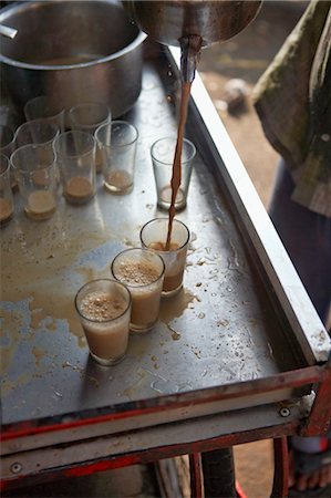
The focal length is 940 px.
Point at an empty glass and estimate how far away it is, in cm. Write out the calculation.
Location: (37, 179)
Opposite edges: (30, 144), (43, 219)
Apparent span = √((43 − 30)² + (219 − 144)²) = 76 px
Physical span ≈ 9.8 cm
Distance from the camera = focal length × physical span ÷ apparent span = 940 × 9.8 ÷ 76 = 121.2 cm
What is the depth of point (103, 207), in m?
1.225
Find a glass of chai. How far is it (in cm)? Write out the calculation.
Location: (105, 319)
Opposite edges: (100, 279), (111, 364)
Apparent span = √((111 − 100)² + (364 − 279)²) = 86 px
Physical span ≈ 9.4 cm
Distance from the camera = focal length × physical span ÷ apparent span = 940 × 9.4 ÷ 86 = 102.7 cm
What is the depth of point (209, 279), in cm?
111.8
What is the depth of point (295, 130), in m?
1.359
